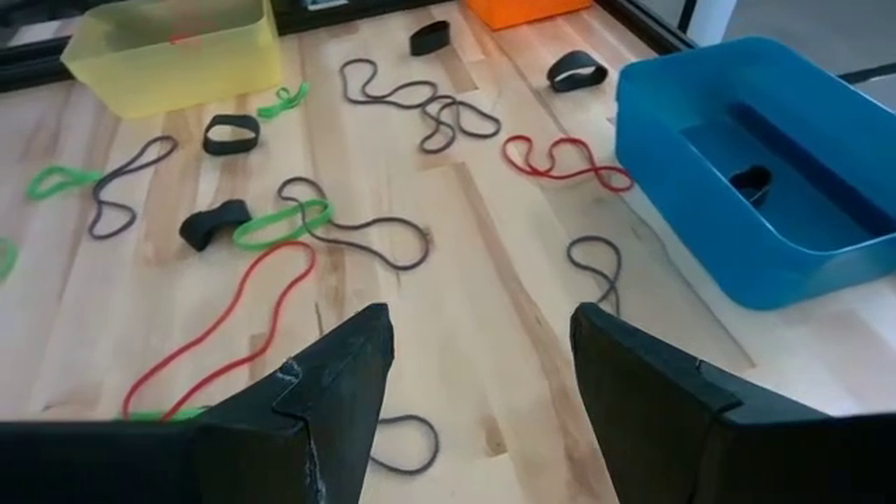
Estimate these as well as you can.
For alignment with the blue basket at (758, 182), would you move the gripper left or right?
right
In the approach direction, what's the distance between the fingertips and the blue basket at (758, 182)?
approximately 20.9cm
